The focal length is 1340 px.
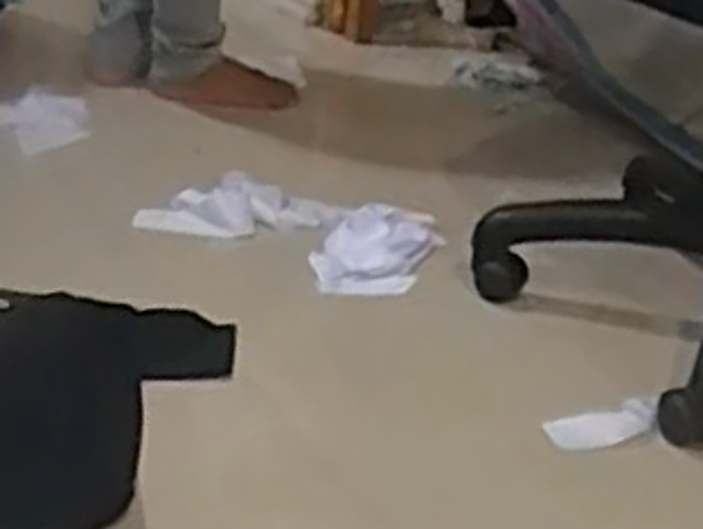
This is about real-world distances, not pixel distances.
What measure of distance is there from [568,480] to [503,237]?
353 mm

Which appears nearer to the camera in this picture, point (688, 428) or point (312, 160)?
point (688, 428)

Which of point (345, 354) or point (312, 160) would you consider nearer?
point (345, 354)

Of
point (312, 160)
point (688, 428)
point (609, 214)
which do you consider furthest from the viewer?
point (312, 160)

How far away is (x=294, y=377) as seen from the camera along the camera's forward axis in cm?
136.0

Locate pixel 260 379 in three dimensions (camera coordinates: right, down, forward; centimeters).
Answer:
(-9.2, 11.4, 134.9)

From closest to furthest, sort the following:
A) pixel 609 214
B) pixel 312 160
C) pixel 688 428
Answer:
pixel 688 428
pixel 609 214
pixel 312 160

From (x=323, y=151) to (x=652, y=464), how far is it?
33.57 inches

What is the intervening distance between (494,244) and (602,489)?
368mm

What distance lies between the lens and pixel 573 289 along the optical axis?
165.4 centimetres

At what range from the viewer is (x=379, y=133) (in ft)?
6.82

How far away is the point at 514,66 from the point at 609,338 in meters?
1.08

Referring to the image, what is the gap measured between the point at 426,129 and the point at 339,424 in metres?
0.90

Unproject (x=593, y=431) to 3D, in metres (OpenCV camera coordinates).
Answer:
(0.232, 0.159, 1.330)

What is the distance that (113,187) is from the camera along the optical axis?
1988 mm

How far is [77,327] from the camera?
1.38m

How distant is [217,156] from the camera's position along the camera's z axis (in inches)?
79.29

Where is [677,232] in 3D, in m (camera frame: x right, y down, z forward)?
(0.350, -0.036, 1.479)

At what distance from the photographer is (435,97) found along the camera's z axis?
7.243 ft

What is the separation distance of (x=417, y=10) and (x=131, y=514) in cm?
186.5

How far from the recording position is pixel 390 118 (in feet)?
6.94

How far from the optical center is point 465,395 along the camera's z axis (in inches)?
54.19
